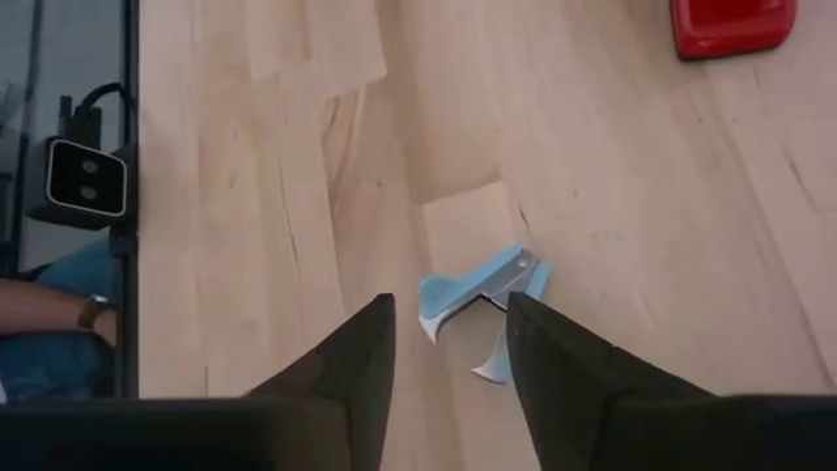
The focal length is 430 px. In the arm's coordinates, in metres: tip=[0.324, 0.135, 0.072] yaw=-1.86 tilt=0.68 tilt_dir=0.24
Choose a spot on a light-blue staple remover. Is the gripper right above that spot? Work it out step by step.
Light-blue staple remover: at (488, 278)
Spot straight below the gripper: (512, 318)
Gap right in the image ≈ -0.006 m
Gap up in the image ≈ 0.017 m
Image right, in the arm's axes = (cos(yaw), sin(yaw)) = (cos(-1.86), sin(-1.86)) = (-0.285, -0.958)
Image up, in the arm's axes = (-sin(yaw), cos(yaw)) = (0.958, -0.285)
Move = gap right × image right + gap up × image up = -0.006 × (-0.285, -0.958) + 0.017 × (0.958, -0.285) = (0.018, 0.001) m
New position = tip + move = (0.324, 0.135) + (0.018, 0.001) = (0.342, 0.136) m
Length of the move = √(0.018² + 0.001²) = 0.018 m
Lined up (within 0.02 m)? 0.018 < 0.02, so yes
